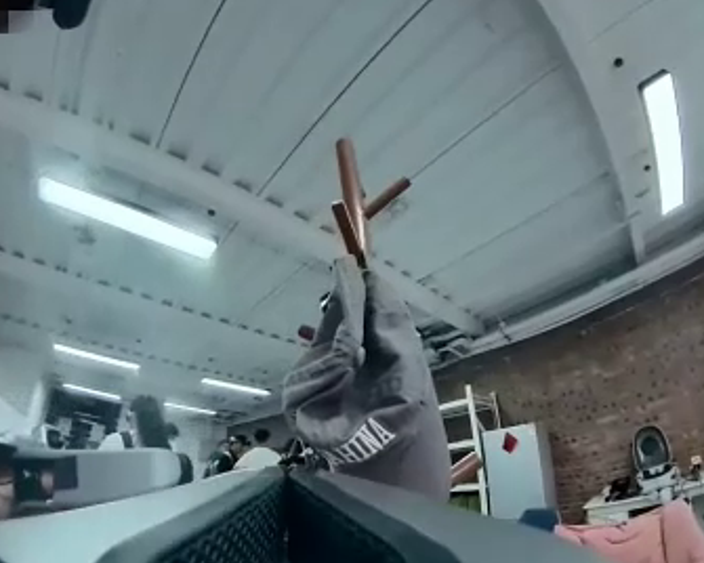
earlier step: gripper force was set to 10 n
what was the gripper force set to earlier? 10 n
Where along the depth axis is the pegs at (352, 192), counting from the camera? 0.48 m
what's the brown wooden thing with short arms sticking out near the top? it looks like a wooden coat rack.
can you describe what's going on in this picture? it's a tilted view of a workshop-like room with a white ceiling, bright strip lights, a brick wall, some people in the background, and a grey garment with white lettering hanging on a wooden stand.
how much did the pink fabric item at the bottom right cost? i can't tell its price from a photo.
